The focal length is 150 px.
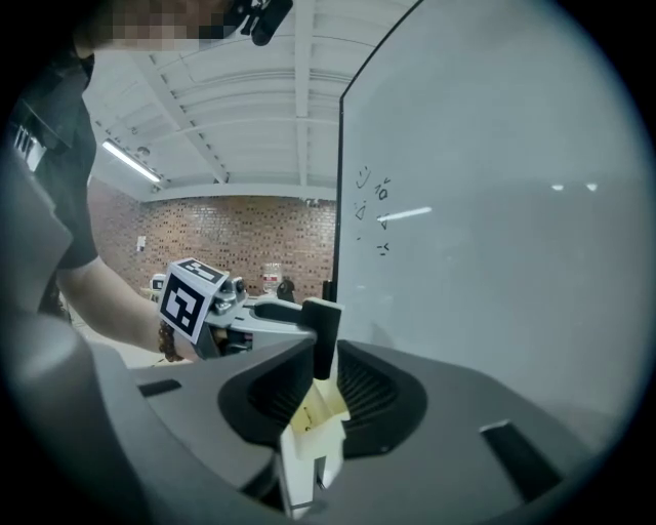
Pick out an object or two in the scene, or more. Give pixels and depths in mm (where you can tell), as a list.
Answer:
- box (314, 416)
- eraser (324, 337): 174 mm

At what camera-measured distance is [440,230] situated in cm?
11.6

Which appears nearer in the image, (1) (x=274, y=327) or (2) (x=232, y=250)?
(1) (x=274, y=327)

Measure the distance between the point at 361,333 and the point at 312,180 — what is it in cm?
287.4

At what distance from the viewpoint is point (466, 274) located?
0.304 ft

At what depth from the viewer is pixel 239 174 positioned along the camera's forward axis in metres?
2.43

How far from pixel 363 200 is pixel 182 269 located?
26.4 cm

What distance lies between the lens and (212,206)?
2313mm

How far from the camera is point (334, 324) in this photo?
179 millimetres

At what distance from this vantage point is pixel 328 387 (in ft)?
0.74

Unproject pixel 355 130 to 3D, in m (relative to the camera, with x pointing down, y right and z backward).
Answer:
(-0.278, 0.061, -0.269)

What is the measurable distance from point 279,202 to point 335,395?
2.71 m

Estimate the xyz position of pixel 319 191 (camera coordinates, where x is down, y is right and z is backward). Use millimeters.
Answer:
(-1241, -125, -2596)

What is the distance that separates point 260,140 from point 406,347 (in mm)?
2558

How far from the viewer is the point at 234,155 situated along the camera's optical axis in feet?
6.36

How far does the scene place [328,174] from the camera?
251.4 centimetres

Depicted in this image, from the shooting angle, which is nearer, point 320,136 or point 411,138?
point 411,138

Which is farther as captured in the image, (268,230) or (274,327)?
(268,230)
